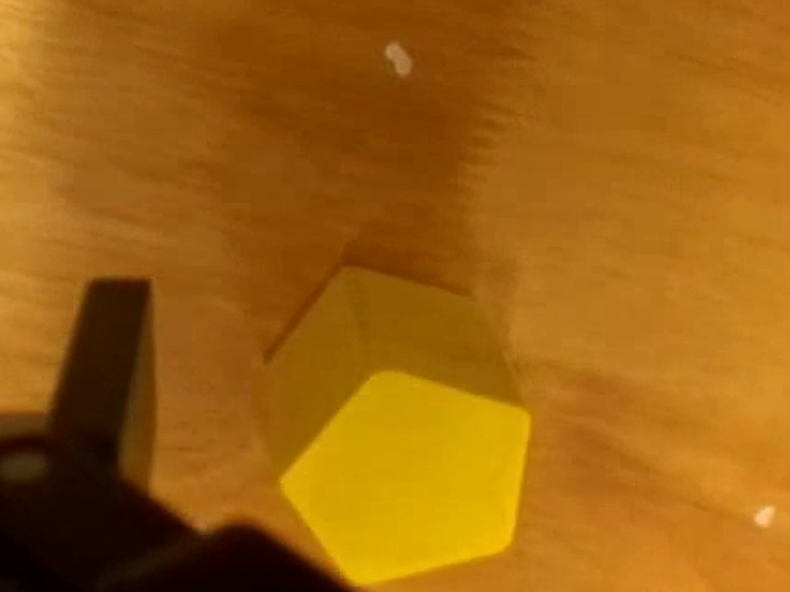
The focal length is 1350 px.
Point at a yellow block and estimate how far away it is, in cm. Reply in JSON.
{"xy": [408, 478], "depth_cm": 20.2}
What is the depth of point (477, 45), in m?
0.224
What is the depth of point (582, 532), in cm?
26.1
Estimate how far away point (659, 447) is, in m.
0.255
